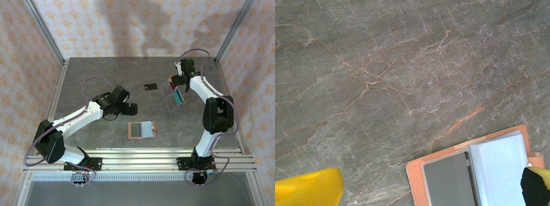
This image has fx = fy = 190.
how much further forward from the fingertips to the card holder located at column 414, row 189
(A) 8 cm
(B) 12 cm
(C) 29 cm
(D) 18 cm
A

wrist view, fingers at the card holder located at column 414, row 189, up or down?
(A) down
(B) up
A

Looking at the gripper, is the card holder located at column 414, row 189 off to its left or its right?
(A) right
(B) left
B

